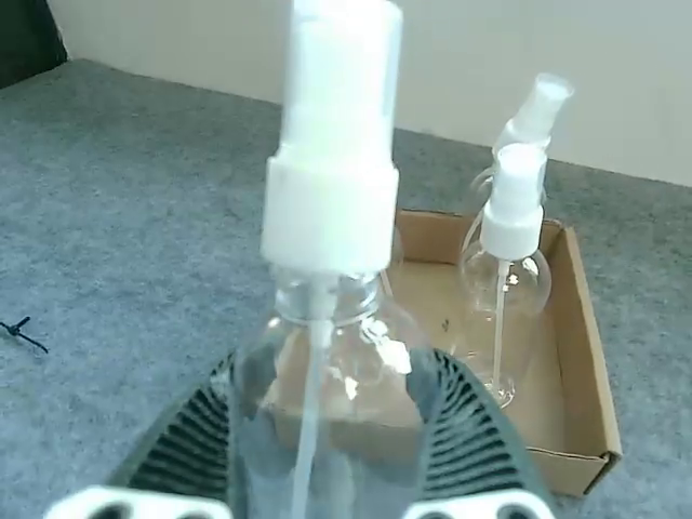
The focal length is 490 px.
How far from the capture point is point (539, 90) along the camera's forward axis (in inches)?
8.38

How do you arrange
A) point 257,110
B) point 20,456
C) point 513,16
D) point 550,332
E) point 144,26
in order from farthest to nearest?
point 144,26 → point 257,110 → point 513,16 → point 550,332 → point 20,456

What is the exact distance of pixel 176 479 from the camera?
81 mm

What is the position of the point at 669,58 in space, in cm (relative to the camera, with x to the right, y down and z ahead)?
(23.2, -15.0, 36.2)

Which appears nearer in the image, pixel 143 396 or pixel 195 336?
pixel 143 396

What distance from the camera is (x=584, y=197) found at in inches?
15.84

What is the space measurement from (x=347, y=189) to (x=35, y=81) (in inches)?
28.42

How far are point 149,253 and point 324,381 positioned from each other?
0.307 m

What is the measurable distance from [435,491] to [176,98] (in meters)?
0.580

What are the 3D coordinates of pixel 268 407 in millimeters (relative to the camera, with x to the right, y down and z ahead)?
(-18, 29, 98)

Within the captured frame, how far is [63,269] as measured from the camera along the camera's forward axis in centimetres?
35.1

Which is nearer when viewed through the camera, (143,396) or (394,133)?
(143,396)

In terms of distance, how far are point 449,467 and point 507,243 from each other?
0.121m

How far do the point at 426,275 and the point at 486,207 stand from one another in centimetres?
14.4

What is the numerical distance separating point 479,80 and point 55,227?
1.239ft

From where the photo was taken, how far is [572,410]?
24.3 centimetres

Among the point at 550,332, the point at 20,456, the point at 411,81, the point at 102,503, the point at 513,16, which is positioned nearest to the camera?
the point at 102,503

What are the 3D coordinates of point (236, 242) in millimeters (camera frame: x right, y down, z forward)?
(-92, -13, 369)

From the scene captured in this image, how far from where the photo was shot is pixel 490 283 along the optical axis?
8.42 inches

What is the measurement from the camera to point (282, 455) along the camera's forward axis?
0.098 metres

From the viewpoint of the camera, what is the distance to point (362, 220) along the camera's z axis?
0.258 ft

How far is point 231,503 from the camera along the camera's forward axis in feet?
0.271
